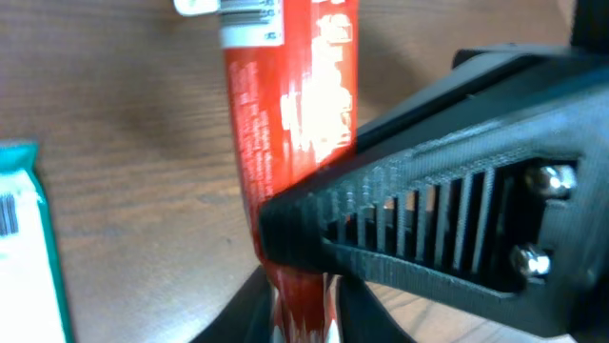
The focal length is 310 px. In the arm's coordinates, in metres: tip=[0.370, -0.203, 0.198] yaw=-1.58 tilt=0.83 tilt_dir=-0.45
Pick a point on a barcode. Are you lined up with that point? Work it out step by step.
Barcode: pixel (9, 224)
Going straight down, the gripper lands at: (303, 281)
Error right in the picture ~ -0.137 m
Error up in the picture ~ 0.029 m
Picture right, in the arm's axes = (cos(yaw), sin(yaw)) = (cos(-1.58), sin(-1.58)) = (-0.009, -1.000)
Picture up, in the arm's axes = (-sin(yaw), cos(yaw)) = (1.000, -0.009)
Move = error right * picture right + error up * picture up = -0.137 * (-0.009, -1.000) + 0.029 * (1.000, -0.009) = (0.030, 0.137) m
New position = tip + move = (0.370, -0.203) + (0.030, 0.137) = (0.400, -0.066) m
Distance to move = sqrt(0.030**2 + 0.137**2) = 0.140 m
Lined up (within 0.02 m)? 0.140 >= 0.02, so no
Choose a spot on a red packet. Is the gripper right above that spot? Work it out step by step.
Red packet: pixel (288, 37)
Going straight down, the gripper lands at: (303, 281)
Error right in the picture ~ -0.023 m
Error up in the picture ~ 0.049 m
Picture right, in the arm's axes = (cos(yaw), sin(yaw)) = (cos(-1.58), sin(-1.58)) = (-0.009, -1.000)
Picture up, in the arm's axes = (-sin(yaw), cos(yaw)) = (1.000, -0.009)
Move = error right * picture right + error up * picture up = -0.023 * (-0.009, -1.000) + 0.049 * (1.000, -0.009) = (0.049, 0.023) m
New position = tip + move = (0.370, -0.203) + (0.049, 0.023) = (0.419, -0.180) m
Distance to move = sqrt(0.049**2 + 0.023**2) = 0.054 m
Lined up (within 0.02 m)? 0.054 >= 0.02, so no
